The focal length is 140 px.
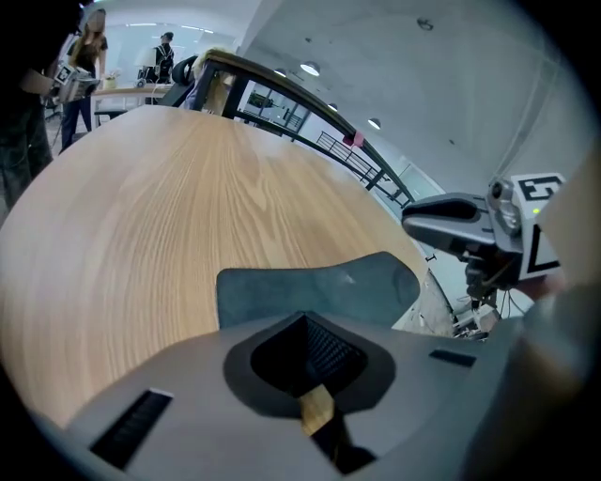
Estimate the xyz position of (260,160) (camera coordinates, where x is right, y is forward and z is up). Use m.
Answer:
(-0.088, 0.280, 0.176)

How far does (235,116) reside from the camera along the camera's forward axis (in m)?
0.512

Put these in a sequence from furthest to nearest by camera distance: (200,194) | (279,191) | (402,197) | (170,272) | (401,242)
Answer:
1. (402,197)
2. (401,242)
3. (279,191)
4. (200,194)
5. (170,272)

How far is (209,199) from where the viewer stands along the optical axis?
0.142 meters

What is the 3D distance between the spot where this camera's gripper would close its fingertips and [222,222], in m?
0.116

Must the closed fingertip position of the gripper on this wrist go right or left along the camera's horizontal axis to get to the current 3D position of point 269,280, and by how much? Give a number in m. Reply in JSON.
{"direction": "left", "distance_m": 0.037}

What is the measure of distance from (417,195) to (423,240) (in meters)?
5.551

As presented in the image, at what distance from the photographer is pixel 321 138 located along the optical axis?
17.098 ft

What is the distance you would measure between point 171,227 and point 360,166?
590.6 centimetres

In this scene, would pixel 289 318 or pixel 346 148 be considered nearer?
pixel 289 318

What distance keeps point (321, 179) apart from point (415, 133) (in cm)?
497.0

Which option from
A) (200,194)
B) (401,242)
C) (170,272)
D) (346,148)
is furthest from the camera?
(346,148)

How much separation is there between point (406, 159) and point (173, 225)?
5.894m

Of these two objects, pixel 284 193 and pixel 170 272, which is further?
pixel 284 193

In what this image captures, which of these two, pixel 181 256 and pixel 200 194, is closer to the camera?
pixel 181 256

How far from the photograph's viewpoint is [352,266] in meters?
0.199

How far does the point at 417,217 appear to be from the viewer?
13.2 centimetres

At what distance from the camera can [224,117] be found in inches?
15.97

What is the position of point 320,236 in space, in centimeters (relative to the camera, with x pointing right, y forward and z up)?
(3.0, 20.7, 0.6)

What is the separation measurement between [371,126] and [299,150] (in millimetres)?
5414

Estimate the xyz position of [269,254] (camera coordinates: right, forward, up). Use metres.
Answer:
(-0.031, 0.140, -0.014)

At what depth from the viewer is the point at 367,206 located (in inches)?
20.63

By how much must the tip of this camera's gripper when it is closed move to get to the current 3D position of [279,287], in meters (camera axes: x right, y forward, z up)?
(-0.027, 0.014, 0.011)

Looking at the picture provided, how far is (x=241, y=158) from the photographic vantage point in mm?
244

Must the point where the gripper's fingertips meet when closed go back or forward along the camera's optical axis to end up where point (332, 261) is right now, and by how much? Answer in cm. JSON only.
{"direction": "forward", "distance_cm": 7.4}

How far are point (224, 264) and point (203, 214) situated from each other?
0.061 m

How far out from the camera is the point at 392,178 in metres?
1.343
